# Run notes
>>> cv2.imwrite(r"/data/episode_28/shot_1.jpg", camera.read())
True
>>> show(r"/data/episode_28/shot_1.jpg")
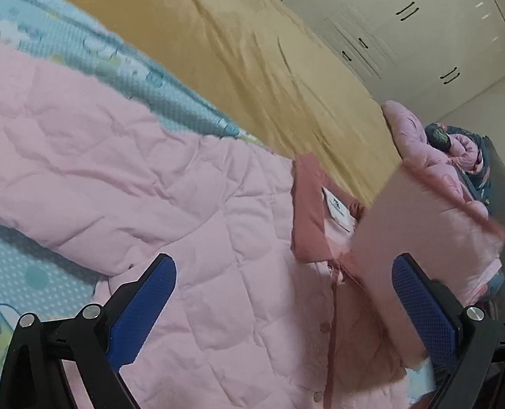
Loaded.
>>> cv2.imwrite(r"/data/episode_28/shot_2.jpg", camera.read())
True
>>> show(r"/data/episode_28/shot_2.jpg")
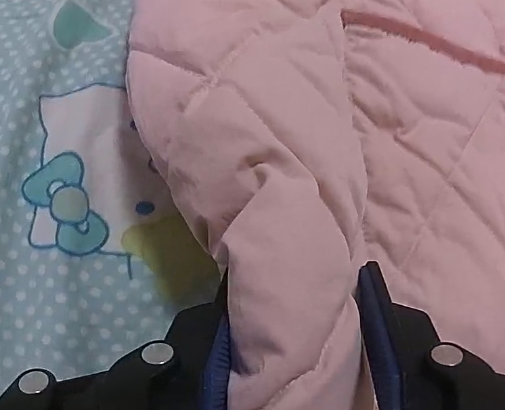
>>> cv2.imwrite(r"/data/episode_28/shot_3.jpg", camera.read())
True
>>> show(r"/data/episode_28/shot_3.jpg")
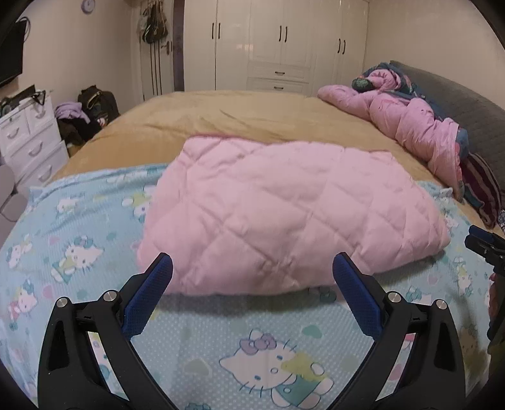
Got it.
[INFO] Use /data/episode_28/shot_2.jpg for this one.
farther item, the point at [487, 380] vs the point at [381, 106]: The point at [381, 106]
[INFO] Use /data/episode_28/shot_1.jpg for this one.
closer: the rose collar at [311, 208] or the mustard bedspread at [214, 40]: The rose collar
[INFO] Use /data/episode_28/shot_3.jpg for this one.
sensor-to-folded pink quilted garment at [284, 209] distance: 8.8 inches
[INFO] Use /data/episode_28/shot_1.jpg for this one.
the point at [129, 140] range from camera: 9.3 inches
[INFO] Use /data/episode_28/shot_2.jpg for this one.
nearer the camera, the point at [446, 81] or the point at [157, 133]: The point at [157, 133]
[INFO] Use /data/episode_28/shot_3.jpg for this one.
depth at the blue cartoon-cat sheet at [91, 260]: 9.3 inches
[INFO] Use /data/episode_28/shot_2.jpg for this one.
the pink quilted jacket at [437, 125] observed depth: 6.3 inches
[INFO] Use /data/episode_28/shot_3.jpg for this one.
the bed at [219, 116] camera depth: 31.4 inches
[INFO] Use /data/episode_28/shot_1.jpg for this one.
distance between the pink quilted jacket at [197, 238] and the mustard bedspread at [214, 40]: 17.5 inches
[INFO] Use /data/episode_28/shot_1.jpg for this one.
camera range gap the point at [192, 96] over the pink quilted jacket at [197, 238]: 4.0 inches
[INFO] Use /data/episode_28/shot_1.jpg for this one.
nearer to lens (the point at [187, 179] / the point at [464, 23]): The point at [187, 179]
